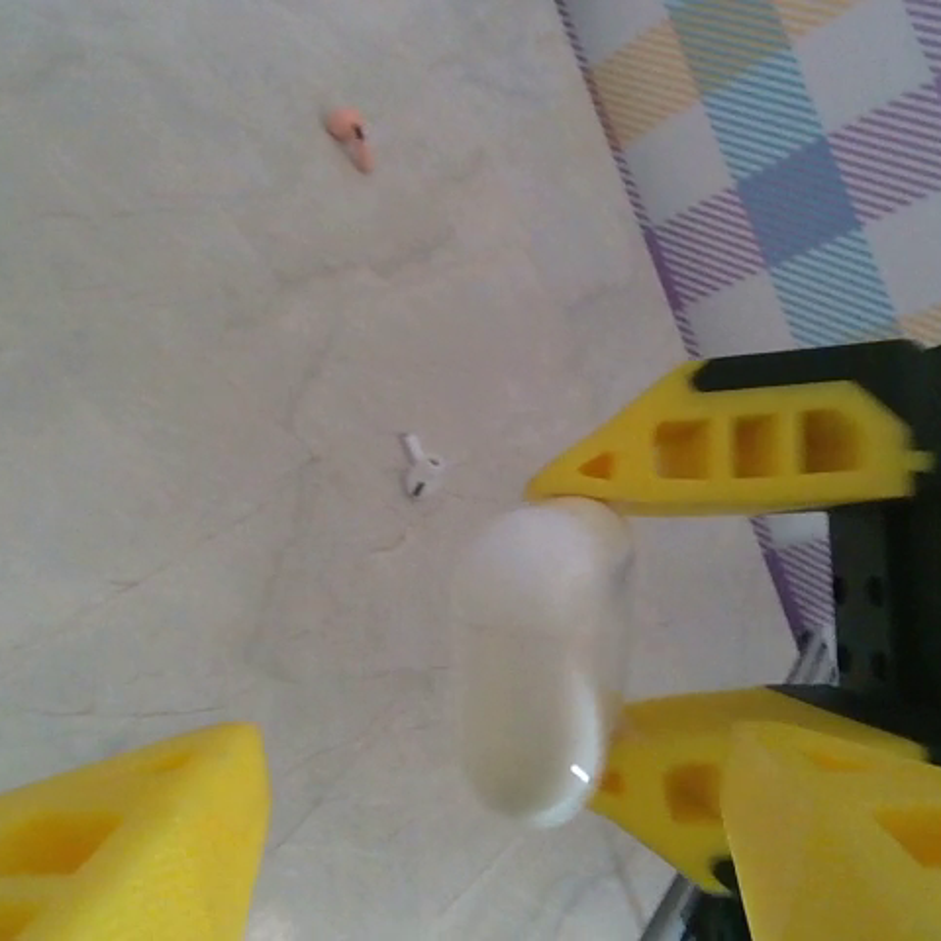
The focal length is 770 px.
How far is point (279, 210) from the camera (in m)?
0.34
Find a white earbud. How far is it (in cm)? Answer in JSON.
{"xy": [418, 465], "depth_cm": 35.9}
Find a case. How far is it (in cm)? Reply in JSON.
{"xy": [540, 657], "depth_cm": 9.8}
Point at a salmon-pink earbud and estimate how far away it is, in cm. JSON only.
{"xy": [347, 134], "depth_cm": 38.9}
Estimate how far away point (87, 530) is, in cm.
23.6
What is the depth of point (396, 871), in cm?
28.7
